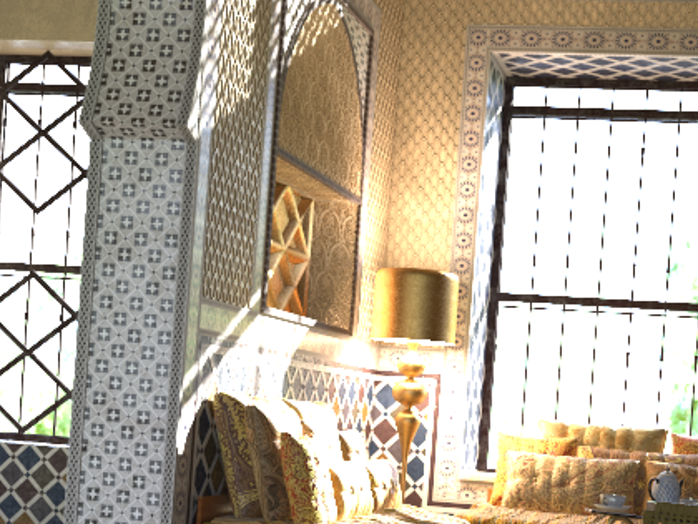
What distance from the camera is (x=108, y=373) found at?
30.2ft

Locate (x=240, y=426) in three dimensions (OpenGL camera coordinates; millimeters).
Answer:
(-710, -1074, -9625)

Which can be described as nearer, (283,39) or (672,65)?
(283,39)

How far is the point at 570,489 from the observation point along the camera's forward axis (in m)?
12.5

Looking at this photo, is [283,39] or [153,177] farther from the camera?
[283,39]

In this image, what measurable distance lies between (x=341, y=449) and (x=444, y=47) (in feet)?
15.4

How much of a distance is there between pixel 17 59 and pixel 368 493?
7.48 meters

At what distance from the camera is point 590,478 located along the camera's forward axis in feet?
41.0

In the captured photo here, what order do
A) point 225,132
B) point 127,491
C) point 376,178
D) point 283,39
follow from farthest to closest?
1. point 376,178
2. point 283,39
3. point 225,132
4. point 127,491

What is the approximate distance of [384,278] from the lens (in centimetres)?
1288

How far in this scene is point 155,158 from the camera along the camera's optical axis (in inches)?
365

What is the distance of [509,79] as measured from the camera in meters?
14.9

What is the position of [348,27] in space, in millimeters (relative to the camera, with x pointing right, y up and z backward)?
(6, 1906, -12449)

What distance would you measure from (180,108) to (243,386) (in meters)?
2.14

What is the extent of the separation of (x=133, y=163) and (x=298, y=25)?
2333 millimetres

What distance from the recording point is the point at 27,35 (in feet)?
50.0

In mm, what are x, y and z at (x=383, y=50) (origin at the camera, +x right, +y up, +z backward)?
(318, 1878, -13570)

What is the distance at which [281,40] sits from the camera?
1075cm

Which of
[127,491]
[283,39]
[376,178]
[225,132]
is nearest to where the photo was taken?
[127,491]

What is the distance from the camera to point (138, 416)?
29.9ft

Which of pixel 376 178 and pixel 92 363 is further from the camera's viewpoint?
pixel 376 178

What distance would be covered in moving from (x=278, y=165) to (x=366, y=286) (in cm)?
247

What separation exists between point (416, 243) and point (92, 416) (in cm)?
537
